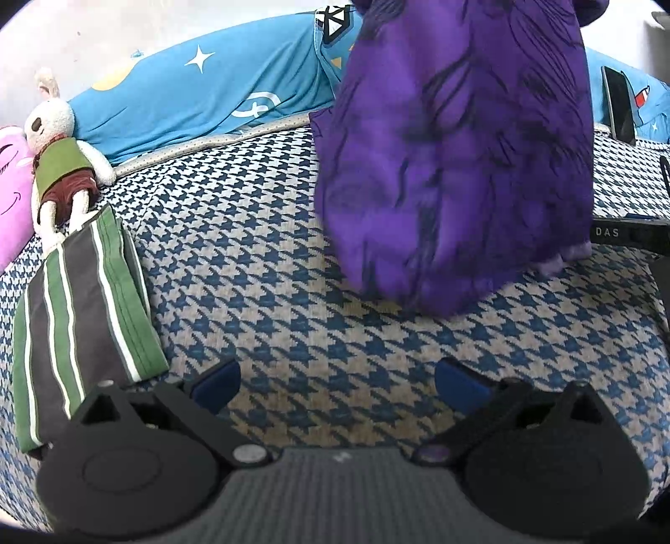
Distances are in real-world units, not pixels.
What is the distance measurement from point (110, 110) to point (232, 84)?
0.226m

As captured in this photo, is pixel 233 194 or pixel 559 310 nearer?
pixel 559 310

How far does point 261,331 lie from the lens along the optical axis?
0.671ft

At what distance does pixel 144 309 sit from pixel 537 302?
0.292 meters

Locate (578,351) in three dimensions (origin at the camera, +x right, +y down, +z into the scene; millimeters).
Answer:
(169, 46, 171)

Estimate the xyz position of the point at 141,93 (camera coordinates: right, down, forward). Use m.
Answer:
(-0.319, -0.310, 0.348)

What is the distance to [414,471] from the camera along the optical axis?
53 millimetres

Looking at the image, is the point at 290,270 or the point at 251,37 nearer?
the point at 290,270

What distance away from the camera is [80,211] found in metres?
0.290

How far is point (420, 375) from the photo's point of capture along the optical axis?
6.97 inches

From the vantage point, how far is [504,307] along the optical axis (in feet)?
0.657

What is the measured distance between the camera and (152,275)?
0.245 m

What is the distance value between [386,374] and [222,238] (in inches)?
7.29

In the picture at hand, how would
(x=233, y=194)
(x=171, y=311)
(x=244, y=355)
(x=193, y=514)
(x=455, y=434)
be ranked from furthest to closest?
(x=233, y=194)
(x=171, y=311)
(x=244, y=355)
(x=455, y=434)
(x=193, y=514)

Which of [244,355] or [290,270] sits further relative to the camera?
[290,270]

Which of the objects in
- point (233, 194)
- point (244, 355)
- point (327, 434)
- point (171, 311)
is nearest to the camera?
point (327, 434)

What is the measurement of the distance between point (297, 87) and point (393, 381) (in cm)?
41.9

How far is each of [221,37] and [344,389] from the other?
1.652ft

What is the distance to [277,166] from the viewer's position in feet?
1.085

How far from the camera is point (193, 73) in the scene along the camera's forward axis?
35.0cm

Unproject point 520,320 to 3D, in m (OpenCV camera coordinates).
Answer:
(0.126, 0.023, 0.193)

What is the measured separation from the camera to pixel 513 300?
0.666 ft

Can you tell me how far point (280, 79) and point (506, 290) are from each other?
0.408 meters
